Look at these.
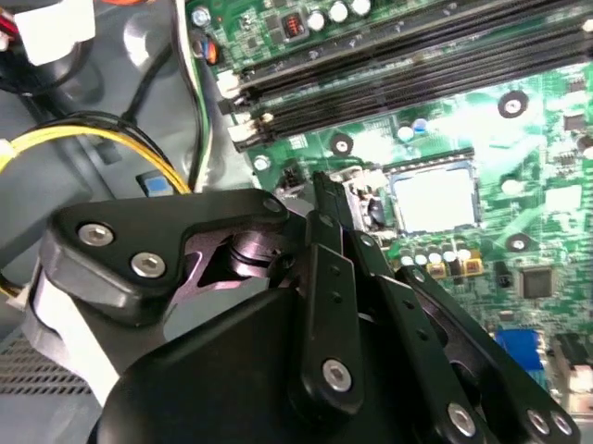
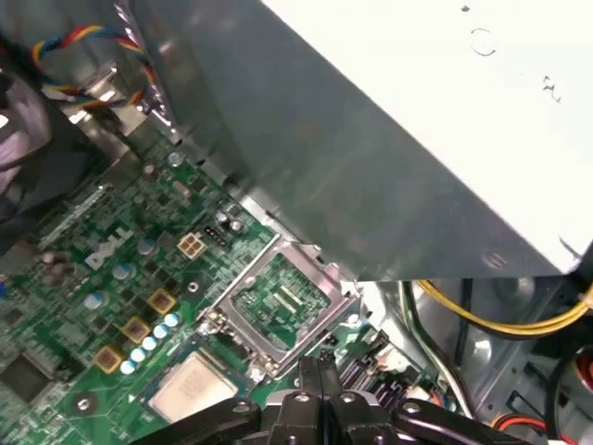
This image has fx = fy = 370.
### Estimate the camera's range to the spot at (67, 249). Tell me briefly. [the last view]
The camera is 18.8cm from the spot at (67, 249).

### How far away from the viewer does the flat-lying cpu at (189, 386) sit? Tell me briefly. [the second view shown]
About 18.1cm.

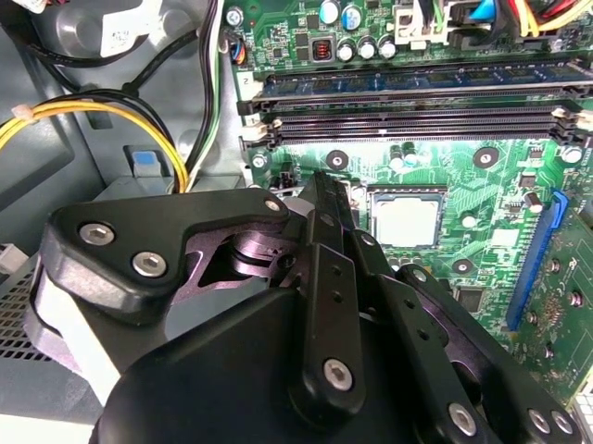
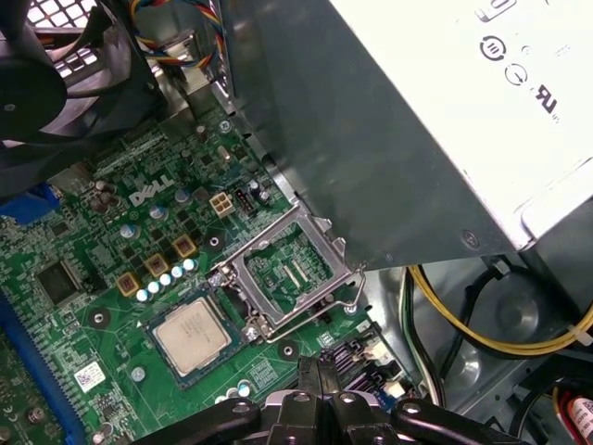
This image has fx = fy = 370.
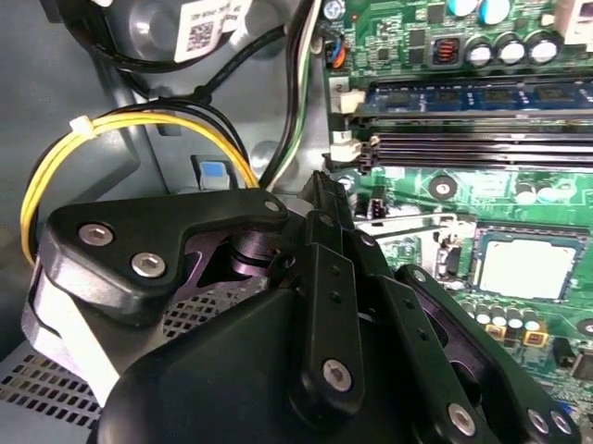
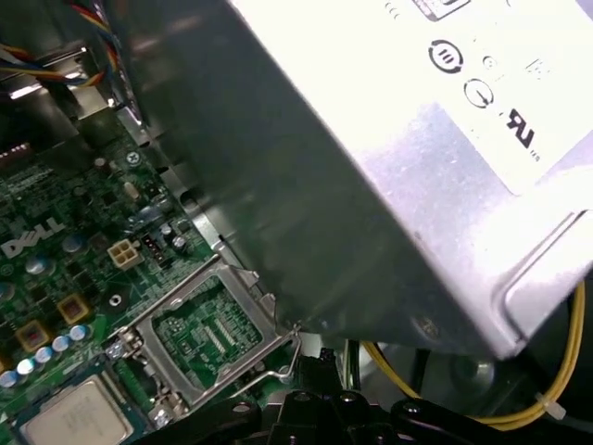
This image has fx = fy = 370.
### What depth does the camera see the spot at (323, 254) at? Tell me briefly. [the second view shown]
I'd estimate 19.5cm.

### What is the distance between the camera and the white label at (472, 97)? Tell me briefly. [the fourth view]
It's 8.4cm away.

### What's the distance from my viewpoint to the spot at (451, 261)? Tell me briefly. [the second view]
I'd say 9.7cm.

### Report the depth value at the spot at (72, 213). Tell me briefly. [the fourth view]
Close to 20.9cm.

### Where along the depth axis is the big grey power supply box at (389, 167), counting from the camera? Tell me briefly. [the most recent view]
Close to 5.4cm.

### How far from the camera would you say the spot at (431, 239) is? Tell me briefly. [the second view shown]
9.6cm from the camera.

